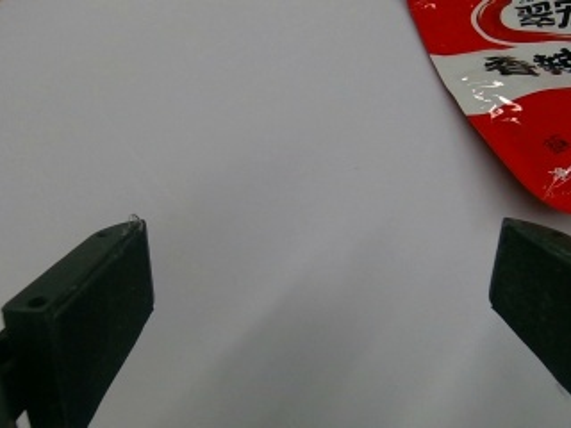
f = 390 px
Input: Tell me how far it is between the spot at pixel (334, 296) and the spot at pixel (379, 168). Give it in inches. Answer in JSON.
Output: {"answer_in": 2.7}
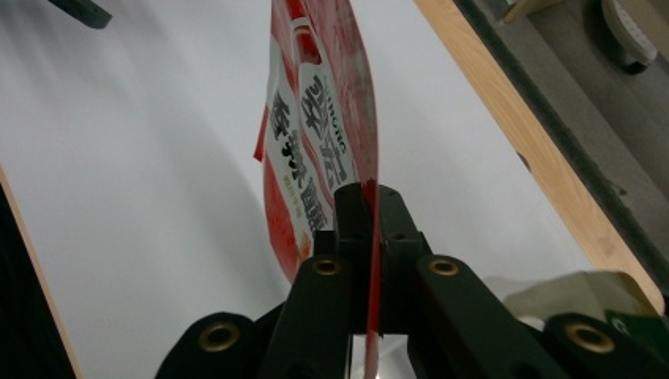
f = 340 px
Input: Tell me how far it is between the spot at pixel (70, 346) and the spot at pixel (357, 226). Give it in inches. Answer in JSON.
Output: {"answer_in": 11.8}
